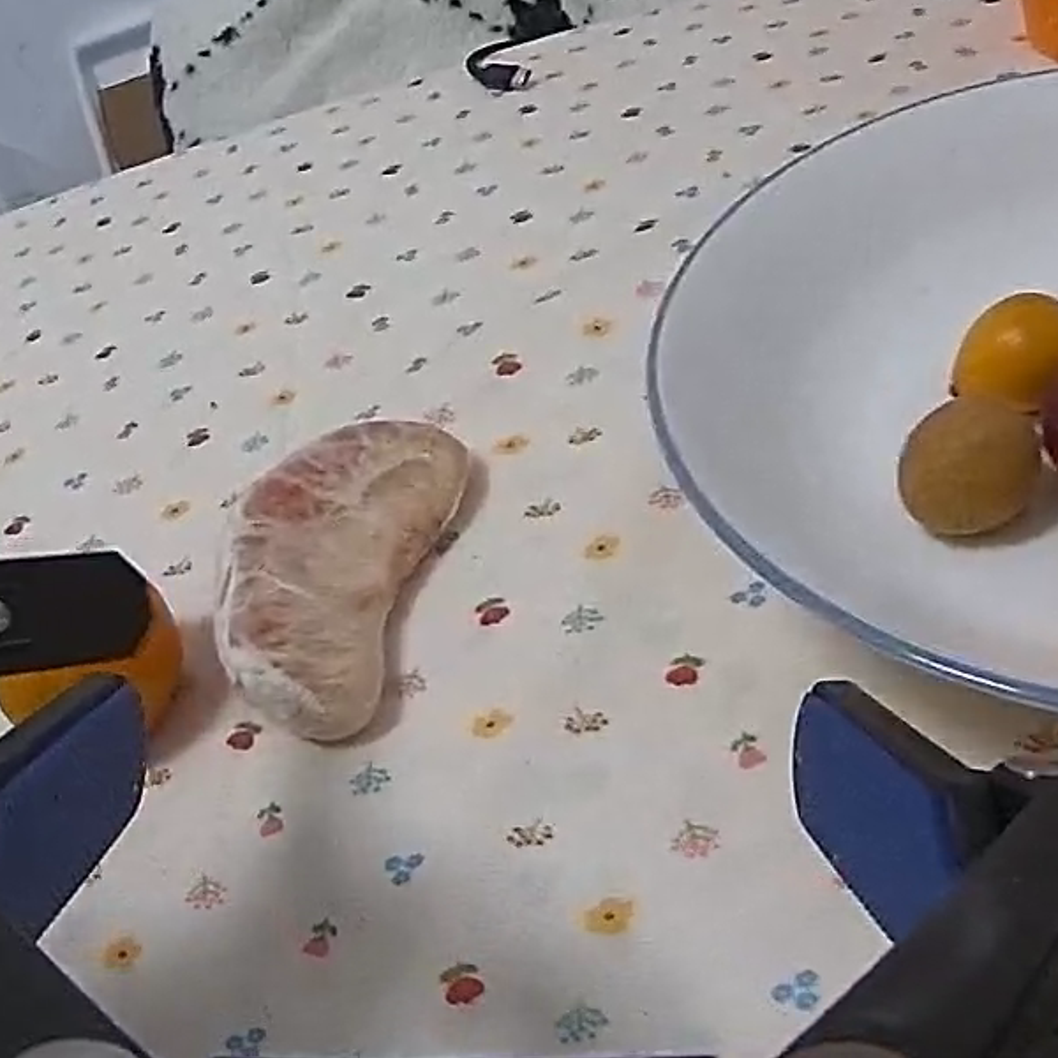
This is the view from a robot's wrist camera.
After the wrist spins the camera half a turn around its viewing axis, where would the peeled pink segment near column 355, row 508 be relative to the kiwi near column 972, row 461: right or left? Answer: Right
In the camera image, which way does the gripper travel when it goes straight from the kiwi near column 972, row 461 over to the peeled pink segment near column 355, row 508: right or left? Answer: Left
